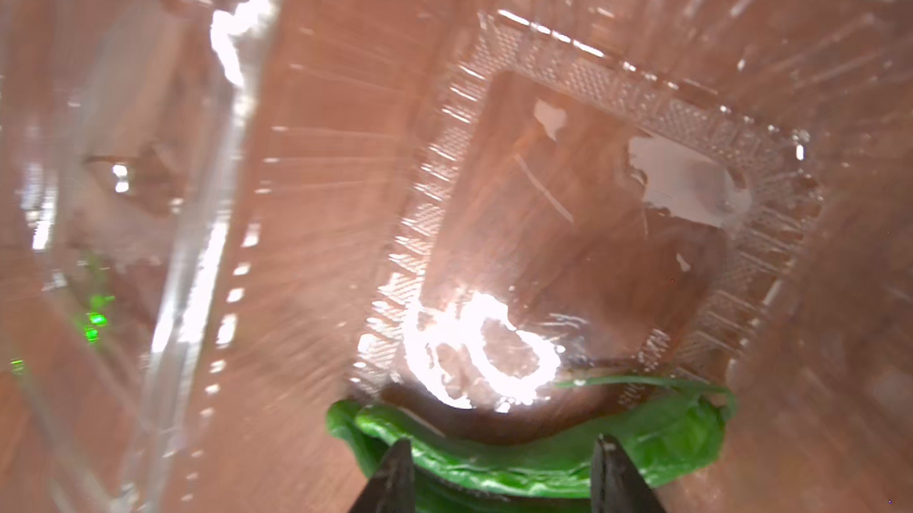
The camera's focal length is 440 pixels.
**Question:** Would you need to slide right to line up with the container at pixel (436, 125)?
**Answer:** No.

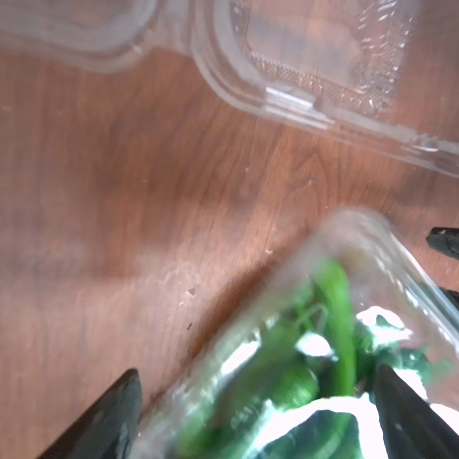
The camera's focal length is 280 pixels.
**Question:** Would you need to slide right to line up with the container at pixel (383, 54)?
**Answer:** Yes.

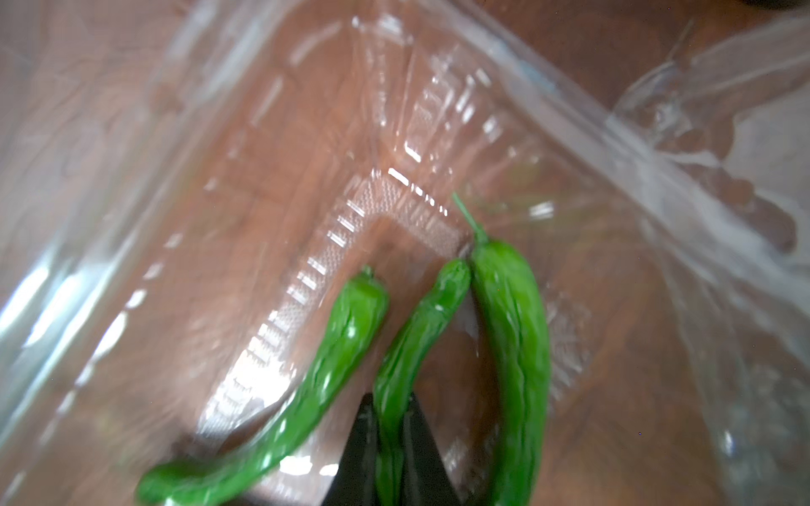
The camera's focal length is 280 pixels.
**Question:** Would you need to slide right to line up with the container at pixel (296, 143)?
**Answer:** No.

